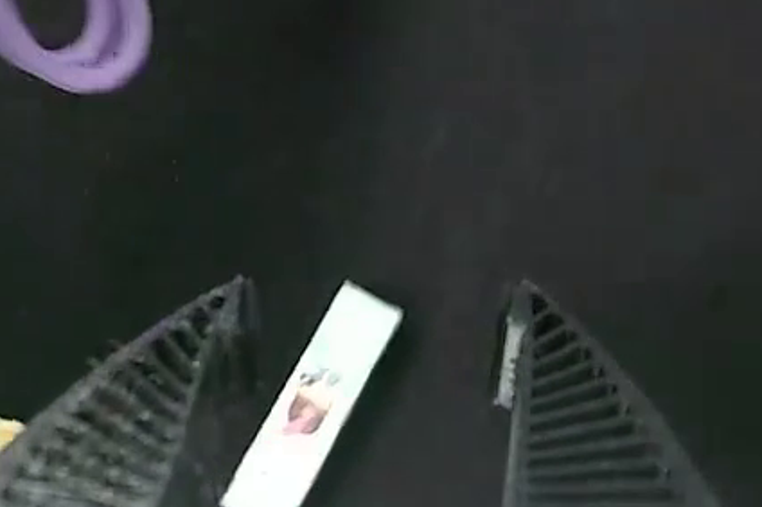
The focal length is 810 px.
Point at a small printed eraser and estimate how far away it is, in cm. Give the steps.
Location: (279, 470)
Edges: (281, 394), (342, 427)
Size in the image = sqrt((342 - 281)^2 + (427 - 394)^2) = 69 px
Real size: about 1.7 cm
Depth = focal length * real size / size in the image = 810 * 1.7 / 69 = 20.0 cm
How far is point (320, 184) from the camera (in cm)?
22.6
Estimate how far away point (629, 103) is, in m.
0.223
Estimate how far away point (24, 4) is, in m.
0.254
